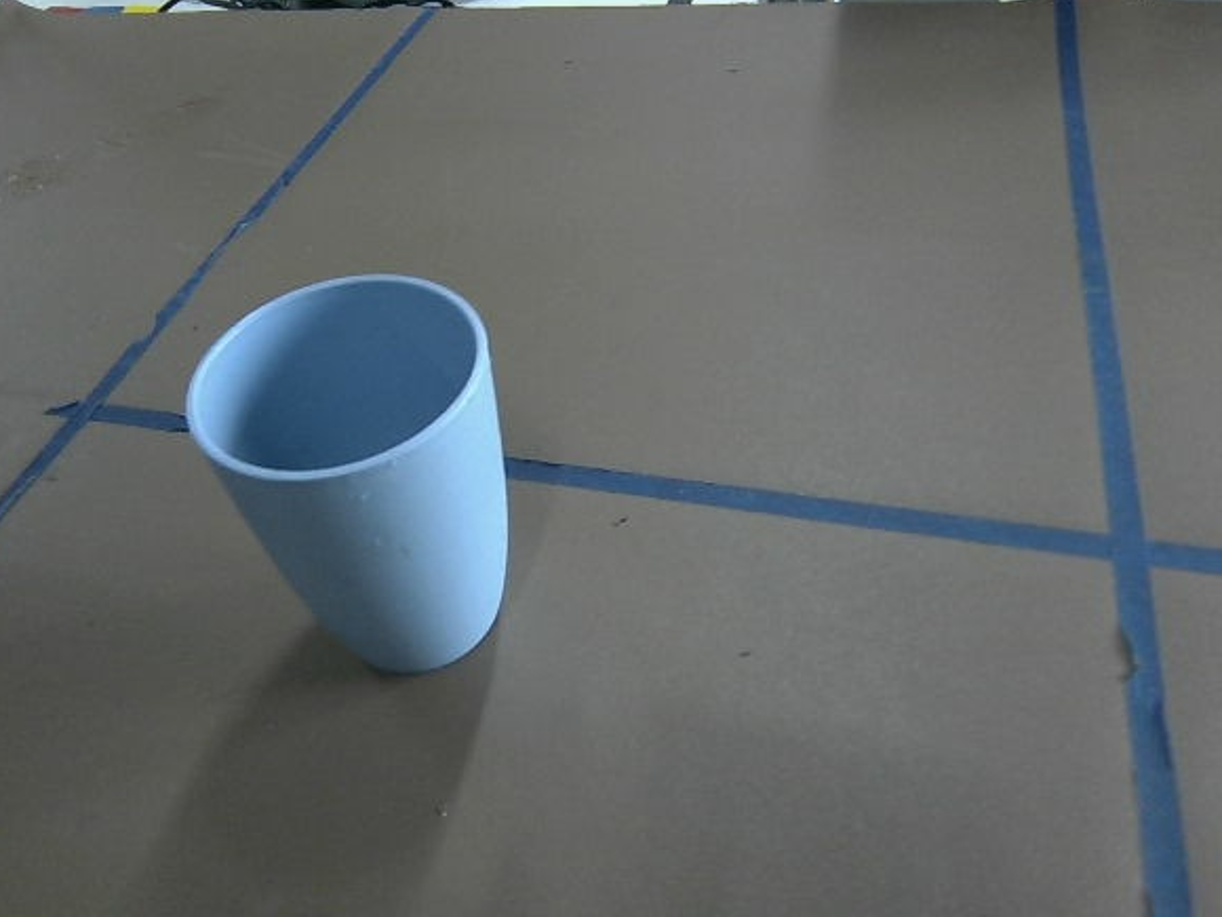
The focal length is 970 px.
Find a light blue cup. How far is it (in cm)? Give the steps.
Location: (344, 405)
Endpoints: (326, 283), (373, 666)
Span in the image = sqrt((373 - 326)**2 + (666 - 283)**2) = 386 px
Actual span ~ 11.7 cm
Depth = focal length * actual span / span in the image = 970 * 11.7 / 386 = 29.4 cm
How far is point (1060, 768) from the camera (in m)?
0.259
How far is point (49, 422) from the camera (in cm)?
41.6
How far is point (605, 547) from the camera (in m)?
0.332
